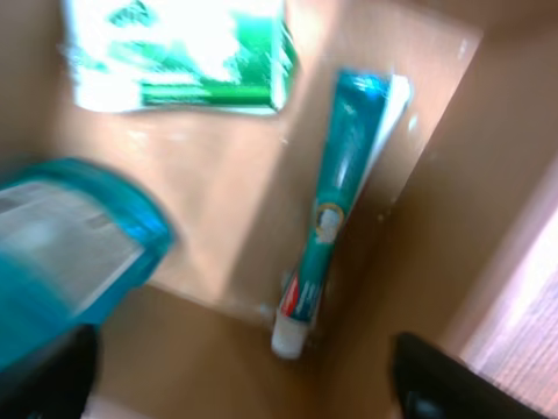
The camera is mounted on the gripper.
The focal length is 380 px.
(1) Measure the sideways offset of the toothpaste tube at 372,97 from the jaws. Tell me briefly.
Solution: 5.8 centimetres to the right, roughly.
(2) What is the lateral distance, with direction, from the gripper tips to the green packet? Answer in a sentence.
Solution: That's 1.8 centimetres to the left.
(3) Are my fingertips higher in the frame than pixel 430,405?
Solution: Yes.
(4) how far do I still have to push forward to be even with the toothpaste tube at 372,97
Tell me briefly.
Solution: 10.3 centimetres in the pointing direction.
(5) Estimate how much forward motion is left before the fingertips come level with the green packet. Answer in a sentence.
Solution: The green packet is 9.8 centimetres ahead.
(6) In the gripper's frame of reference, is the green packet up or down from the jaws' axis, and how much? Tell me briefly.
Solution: 6.2 centimetres up in the wrist view.
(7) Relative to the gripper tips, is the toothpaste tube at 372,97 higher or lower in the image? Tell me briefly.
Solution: In the image, the toothpaste tube at 372,97 appears higher than the gripper tips.
